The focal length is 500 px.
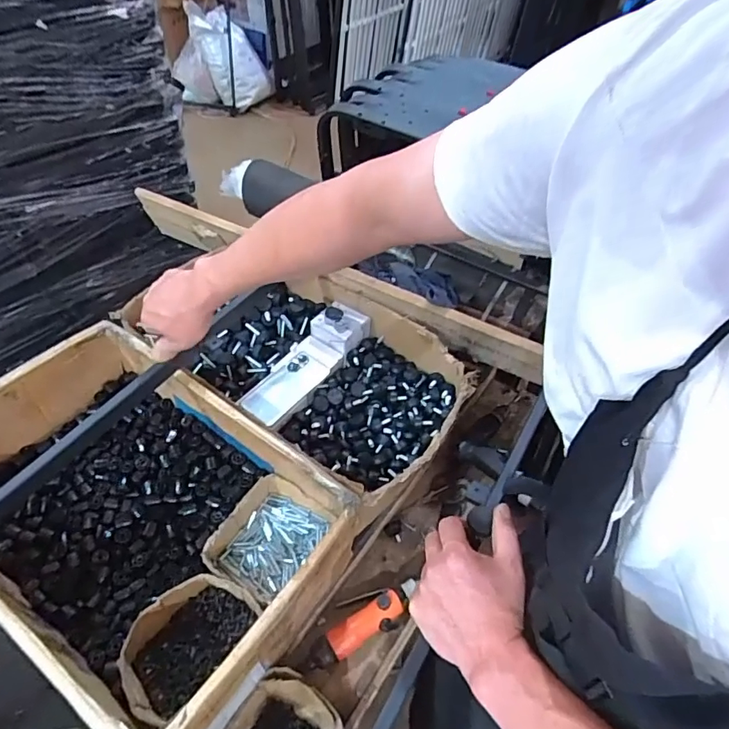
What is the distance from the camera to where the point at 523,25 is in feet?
7.389

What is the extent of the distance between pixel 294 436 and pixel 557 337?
53.4 cm

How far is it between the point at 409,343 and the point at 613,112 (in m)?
0.671

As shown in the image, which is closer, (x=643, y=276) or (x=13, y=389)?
(x=643, y=276)

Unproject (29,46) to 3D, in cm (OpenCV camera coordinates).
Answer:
(-72.9, -69.1, 108.8)

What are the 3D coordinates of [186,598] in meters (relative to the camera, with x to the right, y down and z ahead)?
(-0.241, 0.316, 0.676)

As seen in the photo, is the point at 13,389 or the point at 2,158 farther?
the point at 2,158

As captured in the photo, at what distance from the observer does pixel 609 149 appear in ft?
0.884

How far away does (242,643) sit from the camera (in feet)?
1.736

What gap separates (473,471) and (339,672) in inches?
15.07

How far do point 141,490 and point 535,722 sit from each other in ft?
2.072

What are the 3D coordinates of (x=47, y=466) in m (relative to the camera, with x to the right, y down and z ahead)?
(-0.377, 0.121, 0.595)

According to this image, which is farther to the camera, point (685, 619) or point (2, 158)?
point (2, 158)

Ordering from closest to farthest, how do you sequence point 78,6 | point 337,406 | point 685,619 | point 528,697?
point 685,619
point 528,697
point 337,406
point 78,6

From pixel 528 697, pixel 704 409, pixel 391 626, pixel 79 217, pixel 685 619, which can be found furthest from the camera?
pixel 79 217

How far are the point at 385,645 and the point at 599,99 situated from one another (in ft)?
2.380

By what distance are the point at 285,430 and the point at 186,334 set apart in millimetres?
262

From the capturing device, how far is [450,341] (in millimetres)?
953

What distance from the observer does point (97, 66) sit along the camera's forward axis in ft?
3.948

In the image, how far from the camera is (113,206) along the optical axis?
4.524ft

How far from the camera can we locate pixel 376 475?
79.5cm

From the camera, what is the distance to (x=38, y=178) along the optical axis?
1.221 m

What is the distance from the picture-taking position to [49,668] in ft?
1.631
